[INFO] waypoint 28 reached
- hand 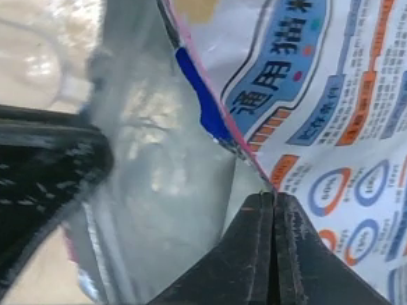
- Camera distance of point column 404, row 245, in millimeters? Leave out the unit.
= 306
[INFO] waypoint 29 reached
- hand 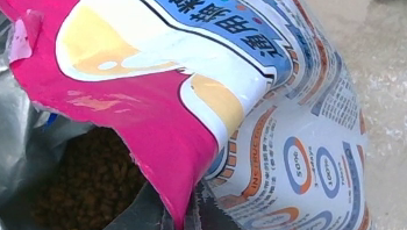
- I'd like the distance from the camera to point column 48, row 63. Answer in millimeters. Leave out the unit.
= 147
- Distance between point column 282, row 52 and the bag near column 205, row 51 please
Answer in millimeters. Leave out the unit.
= 32
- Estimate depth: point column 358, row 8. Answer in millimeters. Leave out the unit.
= 454
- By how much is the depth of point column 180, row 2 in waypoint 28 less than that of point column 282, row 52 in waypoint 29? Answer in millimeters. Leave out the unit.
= 29
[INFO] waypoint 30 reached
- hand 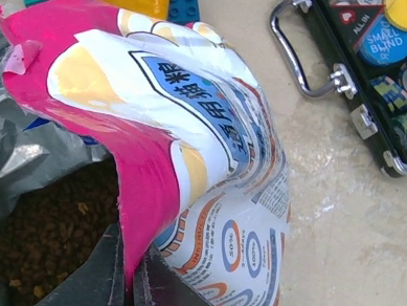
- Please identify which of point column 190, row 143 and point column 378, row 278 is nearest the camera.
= point column 190, row 143
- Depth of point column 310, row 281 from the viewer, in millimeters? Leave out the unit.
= 431
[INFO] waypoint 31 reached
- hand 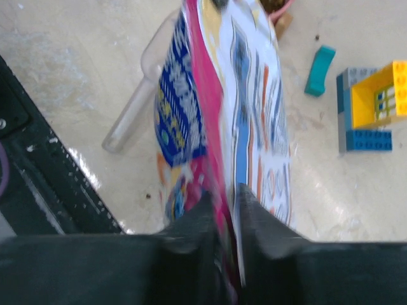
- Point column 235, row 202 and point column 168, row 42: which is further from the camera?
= point column 168, row 42
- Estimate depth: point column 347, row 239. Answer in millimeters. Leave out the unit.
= 405
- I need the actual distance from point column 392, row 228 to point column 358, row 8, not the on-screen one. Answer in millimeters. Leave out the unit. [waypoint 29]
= 191
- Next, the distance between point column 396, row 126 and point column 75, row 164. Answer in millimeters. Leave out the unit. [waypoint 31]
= 506
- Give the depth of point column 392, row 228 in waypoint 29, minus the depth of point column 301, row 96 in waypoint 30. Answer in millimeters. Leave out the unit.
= -69
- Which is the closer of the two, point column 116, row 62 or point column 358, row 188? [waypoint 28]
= point column 116, row 62
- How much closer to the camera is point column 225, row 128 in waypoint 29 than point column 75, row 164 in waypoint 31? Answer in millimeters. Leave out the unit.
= 280
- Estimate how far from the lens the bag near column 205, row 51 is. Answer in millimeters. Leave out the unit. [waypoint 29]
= 149
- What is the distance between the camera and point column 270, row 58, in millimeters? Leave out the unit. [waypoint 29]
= 156
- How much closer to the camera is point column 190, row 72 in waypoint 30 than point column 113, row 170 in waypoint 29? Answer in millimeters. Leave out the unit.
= 150
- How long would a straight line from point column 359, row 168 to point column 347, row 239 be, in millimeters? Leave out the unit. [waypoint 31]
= 113
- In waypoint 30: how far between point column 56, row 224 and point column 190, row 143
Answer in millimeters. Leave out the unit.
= 201
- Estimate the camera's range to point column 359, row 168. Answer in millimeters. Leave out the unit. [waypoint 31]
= 419
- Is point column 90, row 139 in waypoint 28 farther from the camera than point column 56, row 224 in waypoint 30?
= no
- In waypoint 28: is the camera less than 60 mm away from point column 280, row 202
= no
